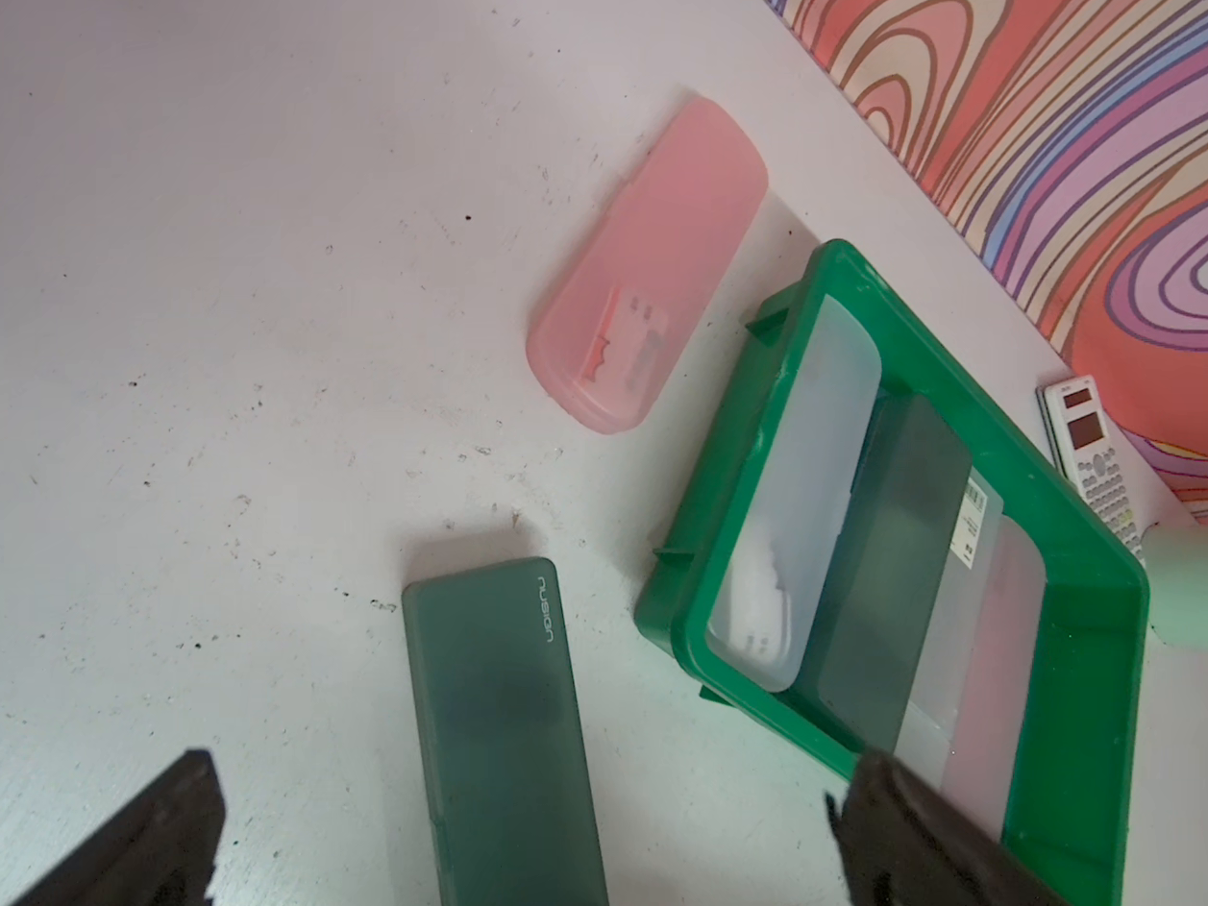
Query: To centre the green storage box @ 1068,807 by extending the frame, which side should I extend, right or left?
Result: Right.
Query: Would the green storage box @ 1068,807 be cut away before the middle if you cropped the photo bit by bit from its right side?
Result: Yes.
